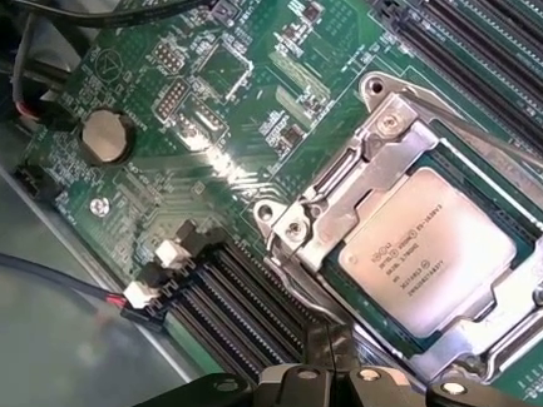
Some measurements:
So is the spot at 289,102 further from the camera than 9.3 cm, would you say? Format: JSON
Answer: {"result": true}
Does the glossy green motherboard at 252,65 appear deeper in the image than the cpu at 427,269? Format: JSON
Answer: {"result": true}
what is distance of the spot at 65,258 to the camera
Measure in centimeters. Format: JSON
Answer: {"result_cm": 19.2}
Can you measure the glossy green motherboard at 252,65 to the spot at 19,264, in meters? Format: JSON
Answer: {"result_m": 0.104}
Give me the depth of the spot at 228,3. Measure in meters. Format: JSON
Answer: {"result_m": 0.171}
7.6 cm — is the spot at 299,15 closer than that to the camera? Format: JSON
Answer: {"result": false}
